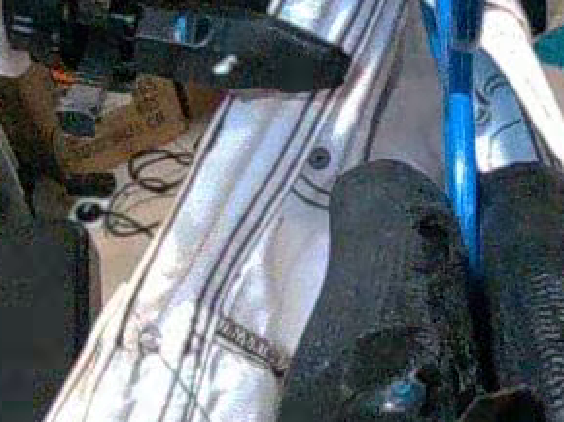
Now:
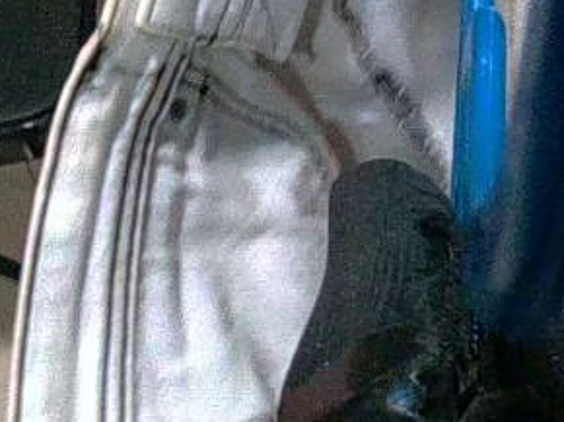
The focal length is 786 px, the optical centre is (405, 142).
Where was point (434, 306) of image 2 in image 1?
on the gripper
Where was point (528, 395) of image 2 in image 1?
on the gripper
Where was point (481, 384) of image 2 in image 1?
on the gripper
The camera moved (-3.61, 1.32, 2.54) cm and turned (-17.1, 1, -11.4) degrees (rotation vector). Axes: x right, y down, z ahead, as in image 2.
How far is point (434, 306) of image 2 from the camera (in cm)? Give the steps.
In image 1: it moves with the camera, so can't triangulate
Depth by eye ≈ 7.0 cm
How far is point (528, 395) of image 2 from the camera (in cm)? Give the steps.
In image 1: it moves with the camera, so can't triangulate
Depth by eye ≈ 6.5 cm
